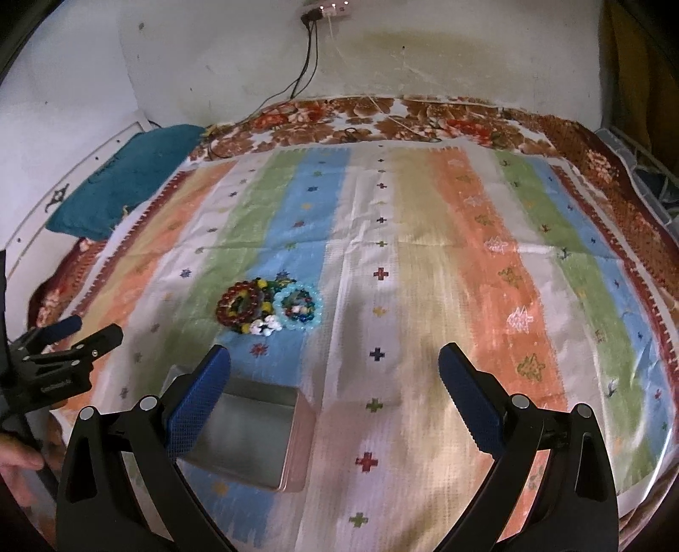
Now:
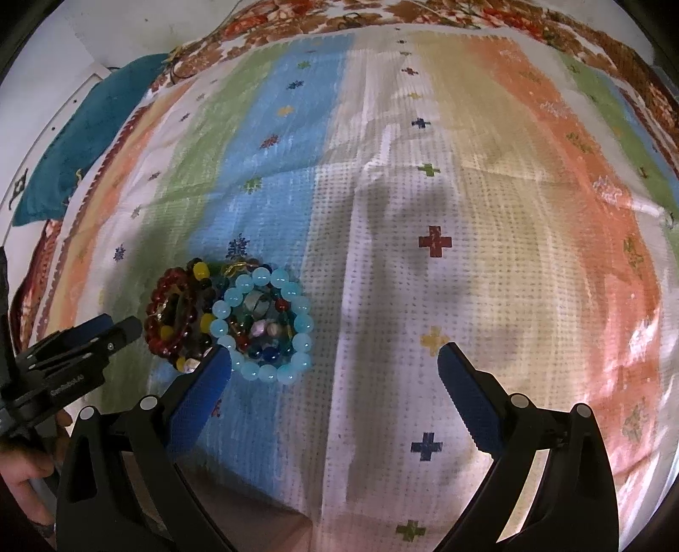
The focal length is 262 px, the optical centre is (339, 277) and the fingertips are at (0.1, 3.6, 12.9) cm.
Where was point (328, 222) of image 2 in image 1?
[332, 265]
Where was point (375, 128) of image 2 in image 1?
[357, 222]
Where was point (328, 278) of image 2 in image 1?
[331, 288]
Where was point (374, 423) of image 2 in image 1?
[351, 346]
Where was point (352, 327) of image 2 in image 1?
[341, 307]
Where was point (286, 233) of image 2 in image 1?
[310, 270]
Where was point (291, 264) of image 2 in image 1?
[313, 282]
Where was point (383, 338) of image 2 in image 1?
[355, 311]
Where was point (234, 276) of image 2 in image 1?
[285, 284]
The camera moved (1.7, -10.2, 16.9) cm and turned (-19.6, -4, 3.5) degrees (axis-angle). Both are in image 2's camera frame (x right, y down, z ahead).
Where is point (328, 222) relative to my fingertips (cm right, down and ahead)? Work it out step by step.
In image 1: (332, 265)
Lens distortion: small
With the camera's turn undone = (332, 265) rotated by (19.6, 4, -3.5) degrees = (347, 170)
Parallax in y = 170 - 222 = -52 px
Pixels from centre = 170 - 277 = -107 px
Depth = (focal length · move down - pixels from centre · move ahead) / parallax = (262 · (-10.2) - (-107) · 16.9) / (-52) = (-2672.4 - (-1808.3)) / (-52) = -864.1 / (-52) = 16.6 cm
Right of the camera = (x - centre x) · depth / focal length = (328 - 339) · 16.6 / 262 = -0.7 cm
Down from the camera = (y - centre y) · depth / focal length = (222 - 277) · 16.6 / 262 = -3.5 cm
From the fingertips = (right, down, depth) - fingertips = (-0.7, -3.5, 16.6) - (0.1, 3.6, 12.9) = (-0.8, -7.1, 3.7) cm
Would the fingertips close on that exact spot? no
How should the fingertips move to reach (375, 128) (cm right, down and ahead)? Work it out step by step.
In image 1: (357, 222)
Lens distortion: too large to triangulate
Estimated depth ≈ 19.6 cm
Right of the camera ≈ 3.1 cm
Down from the camera ≈ -12.7 cm
From the fingertips = (right, down, depth) - fingertips = (3.1, -12.7, 19.6) - (0.1, 3.6, 12.9) = (3.0, -16.3, 6.7) cm
Would the fingertips close on that exact spot? no
